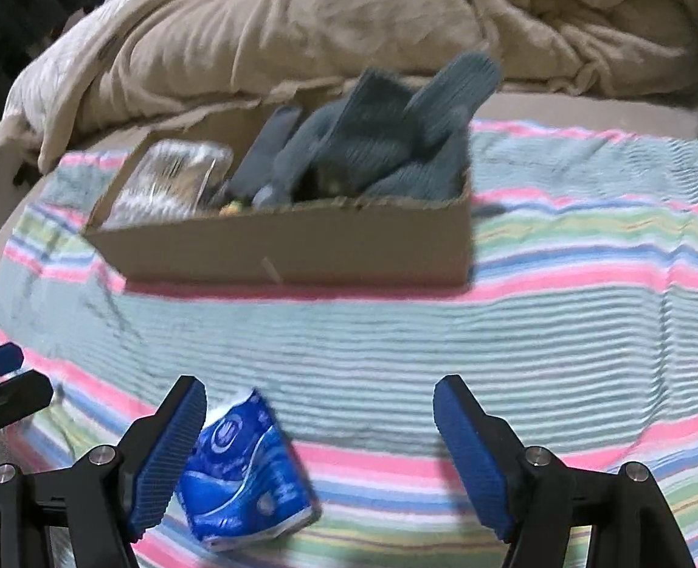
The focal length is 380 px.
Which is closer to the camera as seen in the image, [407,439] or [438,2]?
[407,439]

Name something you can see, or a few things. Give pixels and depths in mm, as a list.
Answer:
- towel [599,319]: 162 mm
- blue tissue pack [244,475]: 148 mm

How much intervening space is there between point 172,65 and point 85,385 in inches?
17.96

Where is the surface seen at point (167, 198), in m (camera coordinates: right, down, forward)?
(-0.113, -0.054, 0.211)

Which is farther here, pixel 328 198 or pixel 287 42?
pixel 287 42

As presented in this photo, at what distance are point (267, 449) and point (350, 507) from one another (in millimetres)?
47

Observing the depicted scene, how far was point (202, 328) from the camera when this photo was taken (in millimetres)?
219

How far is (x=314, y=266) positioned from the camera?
205mm

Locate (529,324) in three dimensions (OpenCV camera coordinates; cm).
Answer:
(9.1, 2.0, 17.2)

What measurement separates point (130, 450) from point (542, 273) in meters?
0.198

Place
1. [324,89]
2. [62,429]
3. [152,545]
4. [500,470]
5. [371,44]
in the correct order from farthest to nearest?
[371,44] > [324,89] > [62,429] > [152,545] > [500,470]

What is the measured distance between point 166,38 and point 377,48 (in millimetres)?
309

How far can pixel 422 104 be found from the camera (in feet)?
0.566

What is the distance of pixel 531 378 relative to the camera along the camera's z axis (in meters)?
0.159

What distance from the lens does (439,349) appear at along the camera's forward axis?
0.179 meters

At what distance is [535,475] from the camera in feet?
0.218

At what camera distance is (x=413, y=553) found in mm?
119

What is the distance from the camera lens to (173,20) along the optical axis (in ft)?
1.340
